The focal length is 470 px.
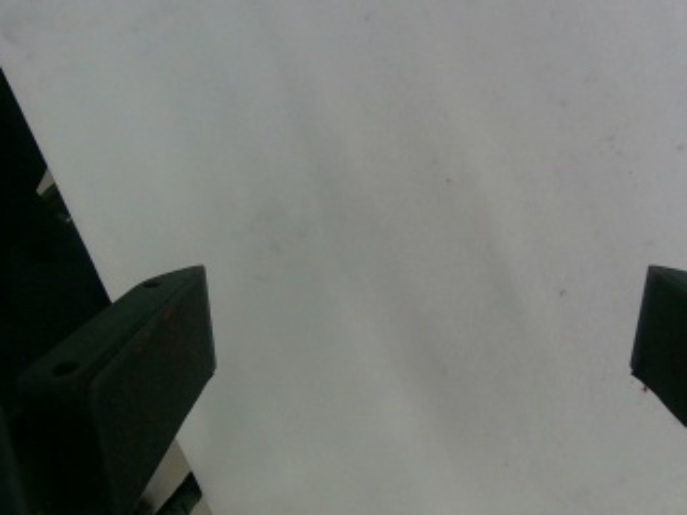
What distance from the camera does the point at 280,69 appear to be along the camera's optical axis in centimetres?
17.4

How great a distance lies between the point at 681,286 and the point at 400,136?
4.41 inches

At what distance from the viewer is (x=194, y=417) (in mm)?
195

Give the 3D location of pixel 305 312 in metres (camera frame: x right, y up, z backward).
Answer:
(-0.014, -0.021, -0.183)

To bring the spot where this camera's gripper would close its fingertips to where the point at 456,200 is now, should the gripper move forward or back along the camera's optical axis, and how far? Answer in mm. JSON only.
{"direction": "forward", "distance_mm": 58}

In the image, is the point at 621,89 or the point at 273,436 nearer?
the point at 621,89

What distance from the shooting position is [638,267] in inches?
6.35

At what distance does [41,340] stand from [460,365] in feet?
0.791

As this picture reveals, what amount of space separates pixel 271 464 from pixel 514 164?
0.152 metres

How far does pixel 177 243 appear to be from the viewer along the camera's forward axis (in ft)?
0.619

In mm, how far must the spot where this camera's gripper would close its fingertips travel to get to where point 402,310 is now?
67

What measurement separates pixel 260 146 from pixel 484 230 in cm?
8.9

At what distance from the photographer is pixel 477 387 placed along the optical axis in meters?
0.175

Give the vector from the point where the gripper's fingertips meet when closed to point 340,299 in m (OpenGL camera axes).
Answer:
(-0.018, -0.010, -0.069)

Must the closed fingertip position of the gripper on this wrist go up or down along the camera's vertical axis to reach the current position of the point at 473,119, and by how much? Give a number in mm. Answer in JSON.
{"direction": "up", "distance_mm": 57}

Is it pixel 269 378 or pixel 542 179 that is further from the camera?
pixel 269 378

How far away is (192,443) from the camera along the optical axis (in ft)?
0.645

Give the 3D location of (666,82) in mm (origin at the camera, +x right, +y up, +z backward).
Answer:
(113, 61, -153)

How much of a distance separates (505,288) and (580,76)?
0.263 feet

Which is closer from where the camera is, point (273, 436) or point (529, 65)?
point (529, 65)

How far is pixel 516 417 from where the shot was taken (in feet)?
0.571

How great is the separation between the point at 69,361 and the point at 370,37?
0.481ft

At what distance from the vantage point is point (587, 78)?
0.157 meters

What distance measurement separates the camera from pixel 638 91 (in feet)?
0.508

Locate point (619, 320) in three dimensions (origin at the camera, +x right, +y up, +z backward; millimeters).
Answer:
(102, -23, -164)
